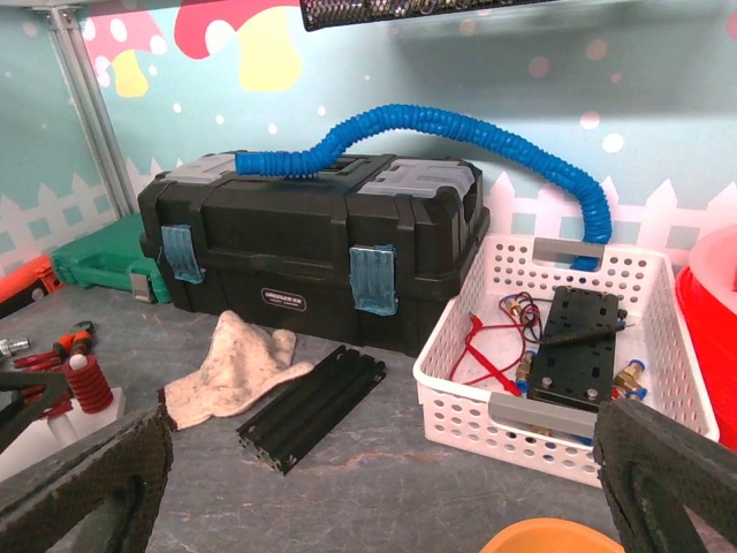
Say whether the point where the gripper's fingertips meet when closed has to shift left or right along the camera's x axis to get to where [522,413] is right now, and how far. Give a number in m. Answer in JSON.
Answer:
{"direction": "right", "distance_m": 0.110}

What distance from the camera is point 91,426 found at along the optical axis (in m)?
0.407

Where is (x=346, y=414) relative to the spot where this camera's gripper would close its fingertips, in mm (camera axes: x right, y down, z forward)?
(-19, 99, 329)

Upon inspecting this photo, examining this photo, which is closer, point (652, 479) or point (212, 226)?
point (652, 479)

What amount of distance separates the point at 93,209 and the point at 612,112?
0.814 meters

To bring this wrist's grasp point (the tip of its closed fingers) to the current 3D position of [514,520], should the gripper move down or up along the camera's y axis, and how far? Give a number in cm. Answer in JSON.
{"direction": "down", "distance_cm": 14.8}

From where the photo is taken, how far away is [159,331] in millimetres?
571

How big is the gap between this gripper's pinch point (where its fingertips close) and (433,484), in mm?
300

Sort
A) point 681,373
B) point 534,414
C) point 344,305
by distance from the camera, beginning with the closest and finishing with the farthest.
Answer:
point 534,414
point 681,373
point 344,305

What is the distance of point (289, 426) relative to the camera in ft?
1.290

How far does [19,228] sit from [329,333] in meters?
0.537

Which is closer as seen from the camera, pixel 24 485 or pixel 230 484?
pixel 24 485

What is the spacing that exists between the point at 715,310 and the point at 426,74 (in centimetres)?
39.0

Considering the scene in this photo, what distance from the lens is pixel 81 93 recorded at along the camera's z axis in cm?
72.2

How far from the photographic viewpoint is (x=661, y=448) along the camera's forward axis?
73mm

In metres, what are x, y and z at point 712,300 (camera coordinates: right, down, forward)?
(0.285, 0.021, 0.364)

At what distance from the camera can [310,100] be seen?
24.15 inches

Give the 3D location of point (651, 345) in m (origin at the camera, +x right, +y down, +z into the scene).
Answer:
(0.301, 0.074, 0.466)

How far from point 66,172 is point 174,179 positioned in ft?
1.085

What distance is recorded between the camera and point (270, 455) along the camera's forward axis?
0.371 m

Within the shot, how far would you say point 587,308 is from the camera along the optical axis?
1.640 ft

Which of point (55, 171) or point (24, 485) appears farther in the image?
point (55, 171)

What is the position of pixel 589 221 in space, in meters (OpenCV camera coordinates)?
(0.260, -0.061, 0.517)

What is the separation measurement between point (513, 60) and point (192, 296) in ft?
1.587

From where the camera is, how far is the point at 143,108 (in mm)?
727

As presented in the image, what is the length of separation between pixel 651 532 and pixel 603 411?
24 mm

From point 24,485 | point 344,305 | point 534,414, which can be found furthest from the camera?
point 344,305
